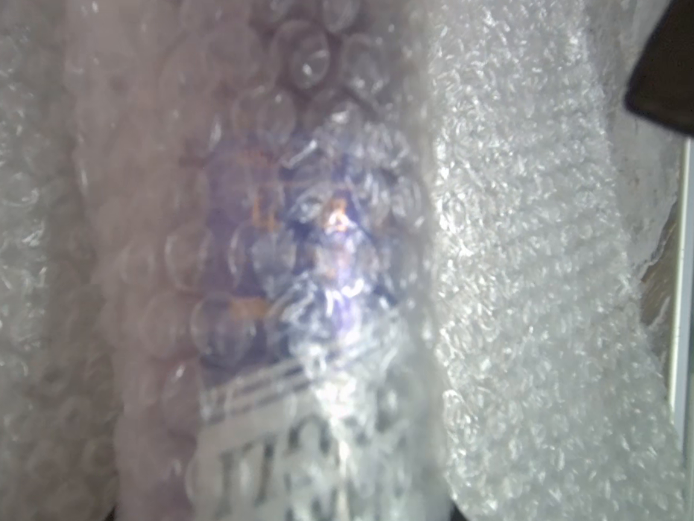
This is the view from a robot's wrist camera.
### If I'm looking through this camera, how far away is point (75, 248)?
93 mm

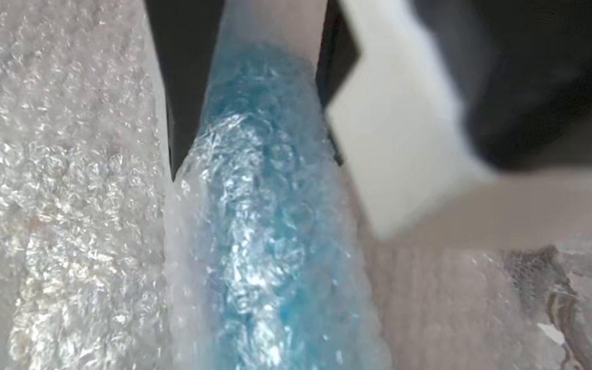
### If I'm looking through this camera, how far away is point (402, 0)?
59 mm

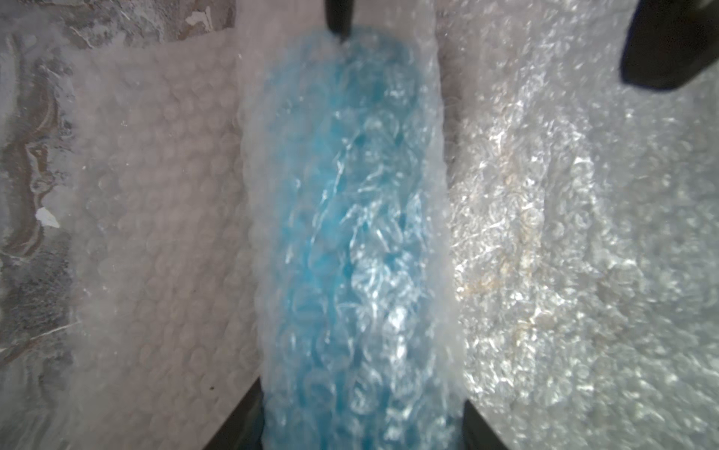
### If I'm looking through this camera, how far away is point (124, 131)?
124 mm

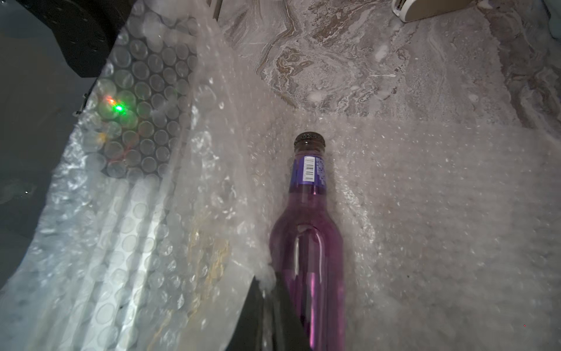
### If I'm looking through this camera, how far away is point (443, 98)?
223 mm

